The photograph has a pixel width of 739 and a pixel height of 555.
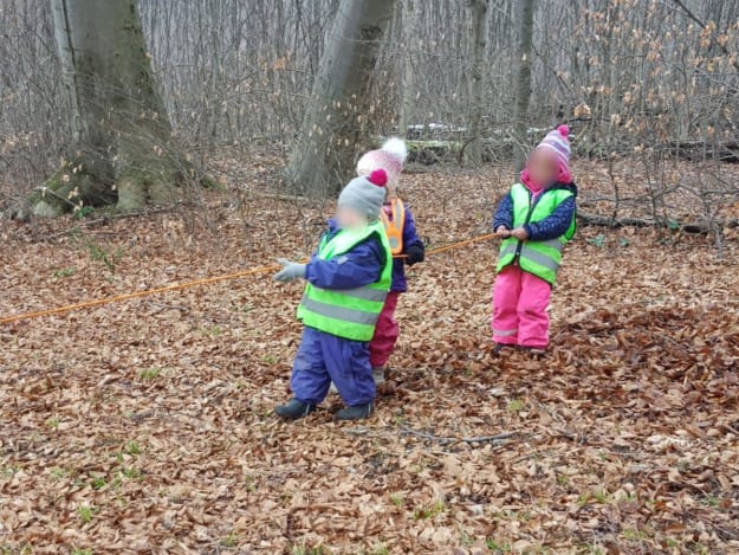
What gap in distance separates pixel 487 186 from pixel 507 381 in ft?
25.6

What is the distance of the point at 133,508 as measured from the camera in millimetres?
3826

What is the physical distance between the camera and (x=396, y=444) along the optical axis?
171 inches

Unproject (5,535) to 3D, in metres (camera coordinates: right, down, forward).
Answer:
(-1.73, 1.22, 3.61)

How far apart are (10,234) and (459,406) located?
824 centimetres

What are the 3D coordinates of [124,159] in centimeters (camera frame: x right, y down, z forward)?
(-356, -172, 1109)

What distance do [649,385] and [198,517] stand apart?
2896 mm

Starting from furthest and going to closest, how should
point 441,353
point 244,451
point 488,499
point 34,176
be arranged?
1. point 34,176
2. point 441,353
3. point 244,451
4. point 488,499

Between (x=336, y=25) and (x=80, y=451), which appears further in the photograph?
(x=336, y=25)

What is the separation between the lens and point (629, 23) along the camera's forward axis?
8.87m

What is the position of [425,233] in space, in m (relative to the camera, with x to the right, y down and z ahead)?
(0.74, -0.58, 10.09)

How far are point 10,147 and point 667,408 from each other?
10.1 metres

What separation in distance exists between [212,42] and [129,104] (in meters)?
1.68

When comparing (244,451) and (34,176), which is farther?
(34,176)

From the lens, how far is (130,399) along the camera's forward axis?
17.6 ft

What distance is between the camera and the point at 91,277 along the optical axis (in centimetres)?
908

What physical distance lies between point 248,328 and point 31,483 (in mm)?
3052

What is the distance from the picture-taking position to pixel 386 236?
15.2 feet

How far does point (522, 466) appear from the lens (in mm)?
3918

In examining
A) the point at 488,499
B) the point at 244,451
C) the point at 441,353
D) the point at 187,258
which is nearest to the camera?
the point at 488,499

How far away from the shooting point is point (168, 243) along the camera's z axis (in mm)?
10070

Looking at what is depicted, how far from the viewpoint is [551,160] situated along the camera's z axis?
17.0 ft

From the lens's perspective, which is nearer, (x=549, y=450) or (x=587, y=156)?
(x=549, y=450)
